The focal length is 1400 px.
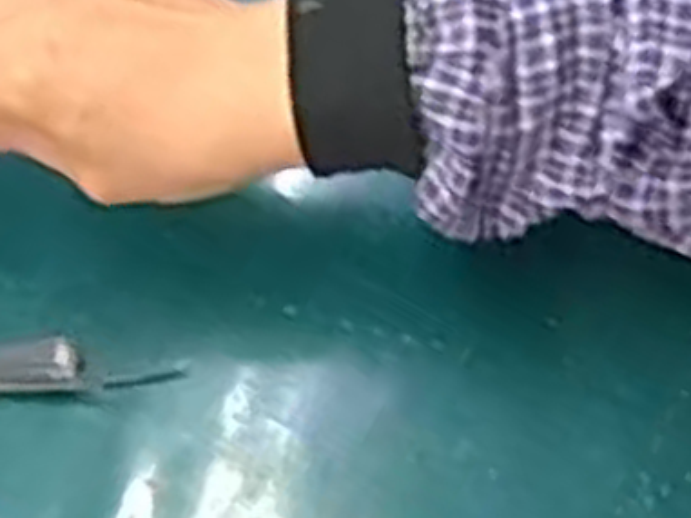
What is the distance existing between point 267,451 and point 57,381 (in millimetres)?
72

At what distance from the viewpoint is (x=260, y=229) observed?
19.03 inches

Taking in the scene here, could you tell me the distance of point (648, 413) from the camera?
433 millimetres

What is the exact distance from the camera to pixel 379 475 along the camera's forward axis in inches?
17.00

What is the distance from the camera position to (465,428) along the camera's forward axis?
0.437 m

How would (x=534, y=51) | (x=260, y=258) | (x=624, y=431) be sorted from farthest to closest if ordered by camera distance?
(x=260, y=258) > (x=624, y=431) > (x=534, y=51)

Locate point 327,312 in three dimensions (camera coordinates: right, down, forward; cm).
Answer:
(-0.6, 1.8, 46.3)

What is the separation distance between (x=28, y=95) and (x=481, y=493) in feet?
0.586

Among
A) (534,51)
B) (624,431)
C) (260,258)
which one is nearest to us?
(534,51)

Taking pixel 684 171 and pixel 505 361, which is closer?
pixel 684 171

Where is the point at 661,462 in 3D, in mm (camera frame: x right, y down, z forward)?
(97, 63, 426)

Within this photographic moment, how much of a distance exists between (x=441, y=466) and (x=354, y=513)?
31 millimetres

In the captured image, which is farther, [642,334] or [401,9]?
[642,334]

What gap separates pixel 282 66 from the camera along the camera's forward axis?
0.398 m

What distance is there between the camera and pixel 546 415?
0.437m

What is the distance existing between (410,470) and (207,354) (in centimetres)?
7.8

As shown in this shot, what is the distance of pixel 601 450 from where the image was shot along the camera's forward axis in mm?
429

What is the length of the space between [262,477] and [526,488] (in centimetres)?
8.2

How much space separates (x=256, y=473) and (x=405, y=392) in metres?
0.054

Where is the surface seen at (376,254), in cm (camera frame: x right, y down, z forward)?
(1.1, -0.1, 47.7)

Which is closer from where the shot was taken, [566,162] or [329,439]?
[566,162]

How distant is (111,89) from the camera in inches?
15.69

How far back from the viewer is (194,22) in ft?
1.341
